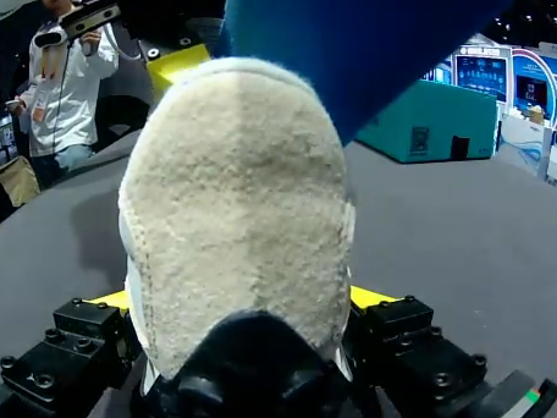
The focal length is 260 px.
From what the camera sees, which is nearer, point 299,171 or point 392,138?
point 299,171

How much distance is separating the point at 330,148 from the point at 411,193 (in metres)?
0.27

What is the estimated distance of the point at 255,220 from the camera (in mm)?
55

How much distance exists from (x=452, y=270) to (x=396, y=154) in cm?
28.2

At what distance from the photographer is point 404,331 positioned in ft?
0.23

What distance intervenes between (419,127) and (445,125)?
0.216ft

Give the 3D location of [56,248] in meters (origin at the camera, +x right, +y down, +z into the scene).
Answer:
(-0.210, 0.043, 0.180)

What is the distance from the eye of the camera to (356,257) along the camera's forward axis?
0.616ft

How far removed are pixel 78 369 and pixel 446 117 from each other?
20.25 inches

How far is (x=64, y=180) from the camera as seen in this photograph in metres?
0.36

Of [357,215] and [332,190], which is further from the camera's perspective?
[357,215]

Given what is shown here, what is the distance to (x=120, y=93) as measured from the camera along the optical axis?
2.05 metres

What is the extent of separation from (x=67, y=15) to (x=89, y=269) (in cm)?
18.2

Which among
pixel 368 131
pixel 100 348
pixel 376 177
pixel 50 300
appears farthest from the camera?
pixel 368 131

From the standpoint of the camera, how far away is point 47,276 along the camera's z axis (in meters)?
0.14

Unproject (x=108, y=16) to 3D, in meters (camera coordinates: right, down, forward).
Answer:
(-0.084, -0.099, 0.083)

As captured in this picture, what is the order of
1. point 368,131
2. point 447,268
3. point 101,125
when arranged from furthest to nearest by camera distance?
point 101,125, point 368,131, point 447,268

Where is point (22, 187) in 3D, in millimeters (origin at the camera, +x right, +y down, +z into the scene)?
(-1740, -118, 1122)

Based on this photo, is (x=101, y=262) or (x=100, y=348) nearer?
(x=100, y=348)

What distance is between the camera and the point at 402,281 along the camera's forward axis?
15.9 centimetres

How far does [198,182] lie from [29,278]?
0.715ft

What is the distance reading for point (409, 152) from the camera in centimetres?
38.1

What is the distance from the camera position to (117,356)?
0.07 m
